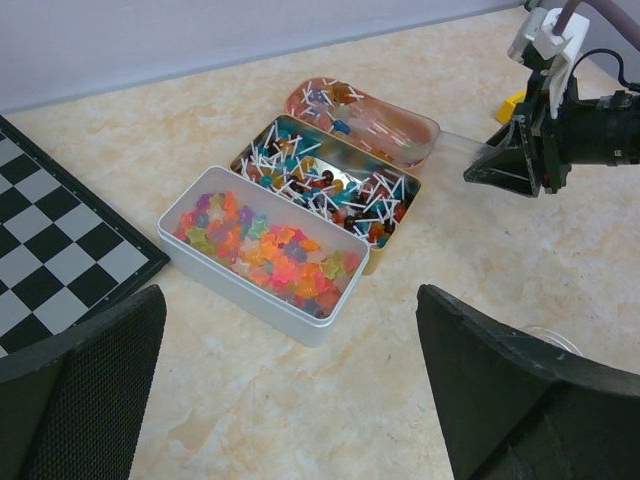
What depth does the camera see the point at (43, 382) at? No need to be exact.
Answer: Roughly 3 in from the viewpoint.
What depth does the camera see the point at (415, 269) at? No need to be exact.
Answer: Roughly 19 in from the viewpoint.
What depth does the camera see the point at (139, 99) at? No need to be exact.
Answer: Roughly 22 in from the viewpoint.
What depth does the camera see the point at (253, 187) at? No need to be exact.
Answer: Roughly 18 in from the viewpoint.
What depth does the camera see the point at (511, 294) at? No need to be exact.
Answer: Roughly 19 in from the viewpoint.
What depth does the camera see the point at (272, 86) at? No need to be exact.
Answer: Roughly 24 in from the viewpoint.
